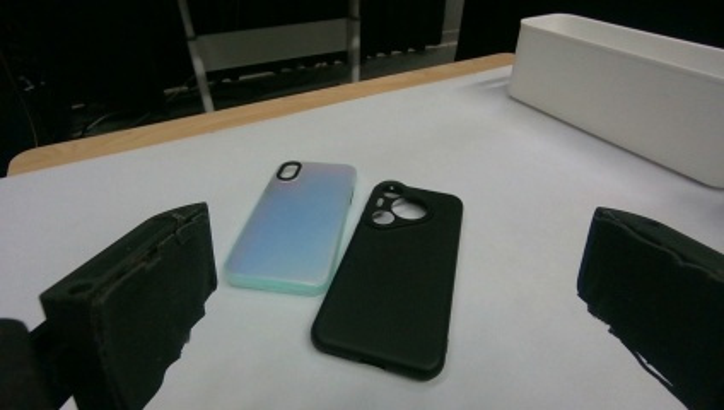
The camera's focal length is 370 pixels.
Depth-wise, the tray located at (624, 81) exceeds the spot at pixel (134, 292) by twelve inches.
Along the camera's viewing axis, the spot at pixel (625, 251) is three inches out.
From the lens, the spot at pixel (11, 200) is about twelve inches away.
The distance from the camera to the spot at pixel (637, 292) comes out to three inches.
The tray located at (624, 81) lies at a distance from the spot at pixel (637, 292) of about fifteen inches.
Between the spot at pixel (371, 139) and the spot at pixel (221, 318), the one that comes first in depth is the spot at pixel (221, 318).
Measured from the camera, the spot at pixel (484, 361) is eight inches away.
